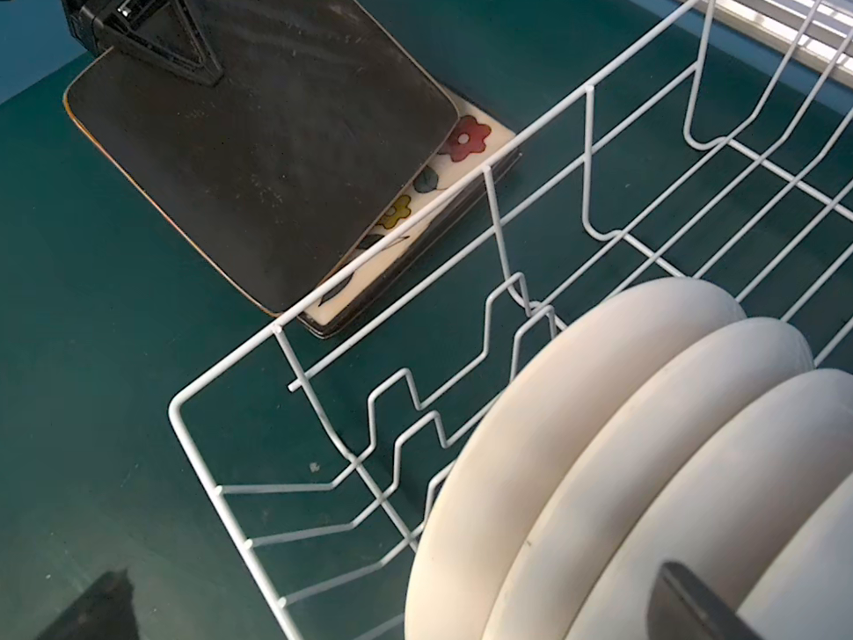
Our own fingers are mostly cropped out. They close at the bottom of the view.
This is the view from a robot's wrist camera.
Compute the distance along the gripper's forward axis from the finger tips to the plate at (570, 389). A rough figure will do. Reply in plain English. About 4 in.
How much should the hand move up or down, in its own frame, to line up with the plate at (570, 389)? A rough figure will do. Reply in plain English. Move 1 in down.
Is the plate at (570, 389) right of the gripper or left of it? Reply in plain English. Looks like right.
